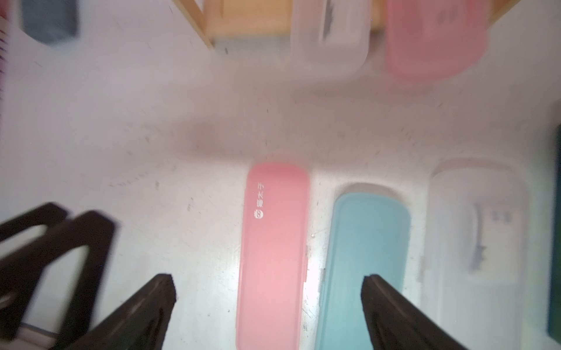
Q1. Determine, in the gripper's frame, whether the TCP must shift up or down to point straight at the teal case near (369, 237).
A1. down

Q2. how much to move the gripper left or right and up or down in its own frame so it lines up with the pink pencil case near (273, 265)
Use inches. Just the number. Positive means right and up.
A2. [0.1, -4.0]

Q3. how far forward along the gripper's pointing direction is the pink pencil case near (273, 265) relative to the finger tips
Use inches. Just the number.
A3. 3.9

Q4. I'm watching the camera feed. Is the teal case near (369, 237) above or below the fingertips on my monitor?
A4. above

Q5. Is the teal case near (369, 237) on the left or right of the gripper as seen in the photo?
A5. right

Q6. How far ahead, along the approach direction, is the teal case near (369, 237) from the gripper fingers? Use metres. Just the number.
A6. 0.101

